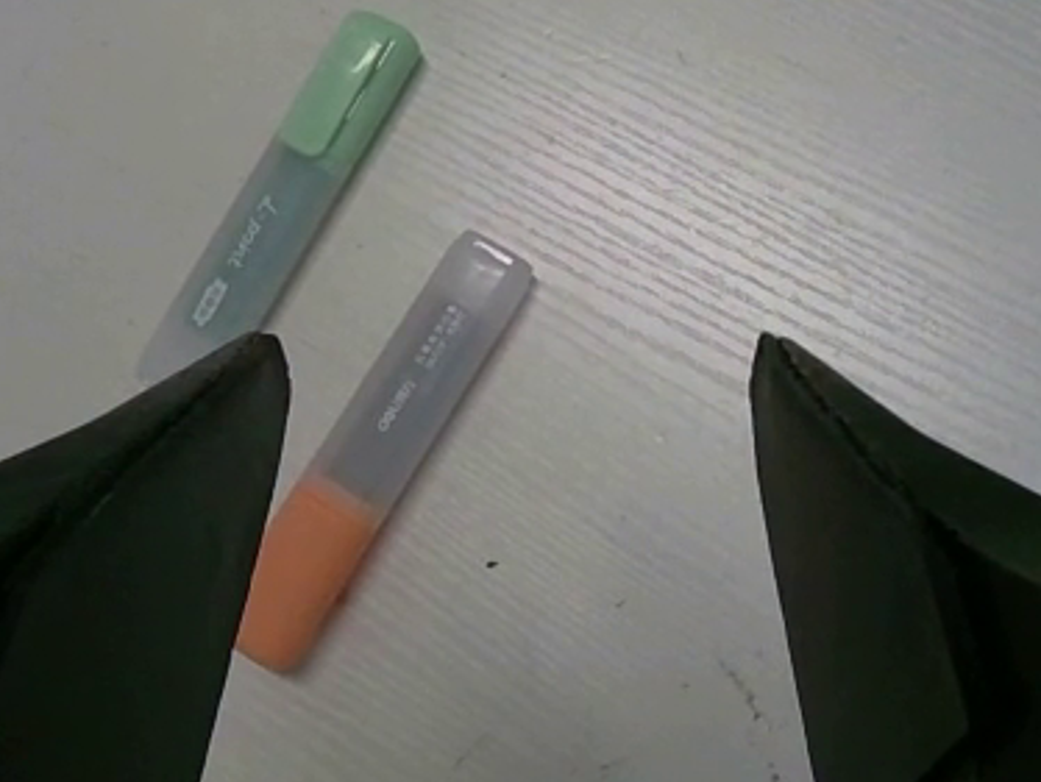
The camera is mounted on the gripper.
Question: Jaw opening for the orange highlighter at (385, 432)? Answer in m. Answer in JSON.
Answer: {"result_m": 0.023}

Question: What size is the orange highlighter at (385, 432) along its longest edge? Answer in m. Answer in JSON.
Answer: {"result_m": 0.118}

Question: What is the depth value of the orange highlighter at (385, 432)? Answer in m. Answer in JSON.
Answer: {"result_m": 0.272}

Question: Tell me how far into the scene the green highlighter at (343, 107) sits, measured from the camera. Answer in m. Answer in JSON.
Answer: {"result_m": 0.293}

